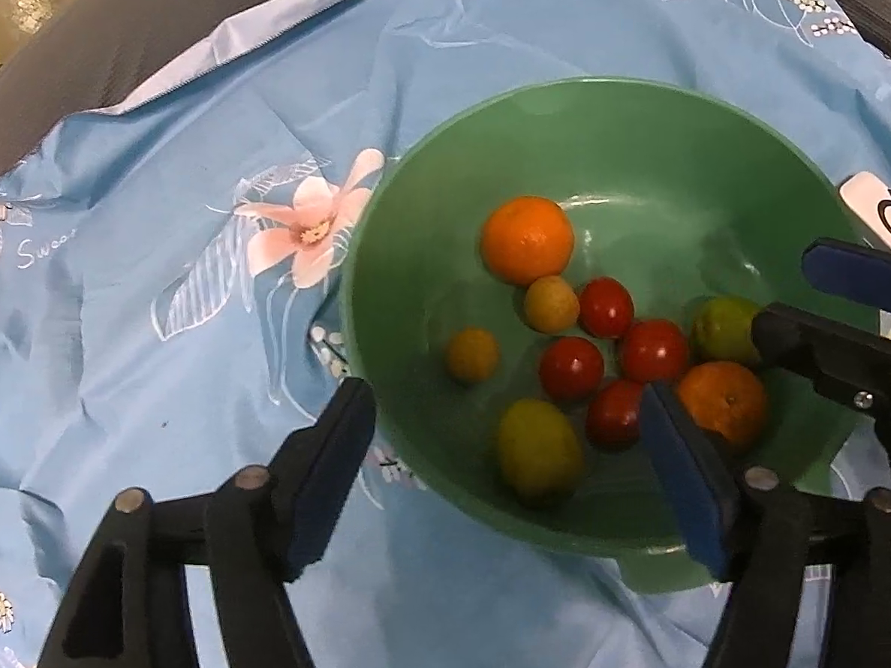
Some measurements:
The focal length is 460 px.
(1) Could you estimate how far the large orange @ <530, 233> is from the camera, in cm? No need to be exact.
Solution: roughly 22 centimetres
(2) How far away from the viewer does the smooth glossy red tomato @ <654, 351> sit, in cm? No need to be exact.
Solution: roughly 19 centimetres
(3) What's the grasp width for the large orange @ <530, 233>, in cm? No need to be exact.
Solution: roughly 5 centimetres
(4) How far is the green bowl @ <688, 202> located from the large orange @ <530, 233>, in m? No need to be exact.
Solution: roughly 0.09 metres
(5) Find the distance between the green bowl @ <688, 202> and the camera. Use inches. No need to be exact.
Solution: roughly 9 inches
